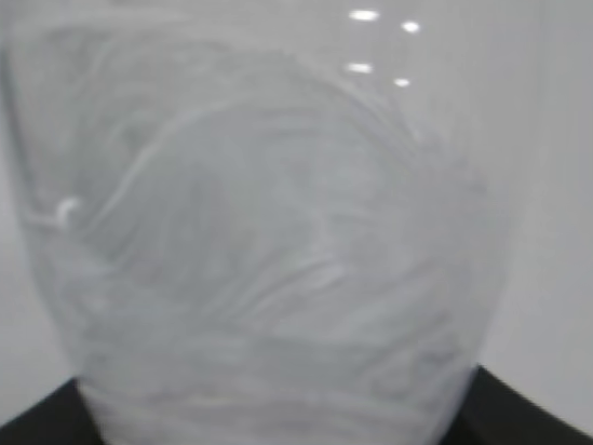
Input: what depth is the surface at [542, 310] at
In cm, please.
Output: 38.5 centimeters.
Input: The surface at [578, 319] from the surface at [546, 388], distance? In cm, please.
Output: 5.3 centimeters.
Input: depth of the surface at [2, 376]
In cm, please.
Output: 29.6 centimeters.
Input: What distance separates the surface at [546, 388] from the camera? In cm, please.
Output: 37.5 centimeters.
